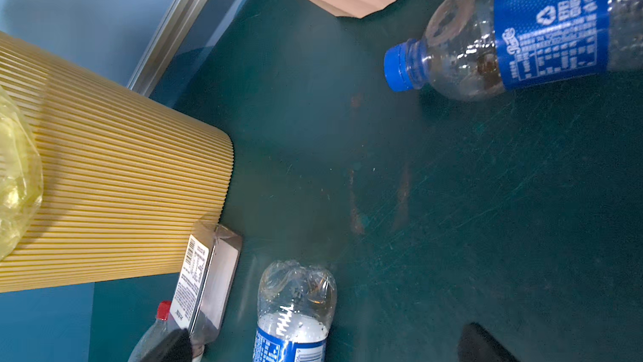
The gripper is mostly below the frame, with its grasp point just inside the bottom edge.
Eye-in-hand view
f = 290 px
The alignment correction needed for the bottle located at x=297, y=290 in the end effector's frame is 0.012 meters left and 0.084 meters down.
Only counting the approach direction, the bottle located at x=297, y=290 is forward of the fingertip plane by 0.099 meters.
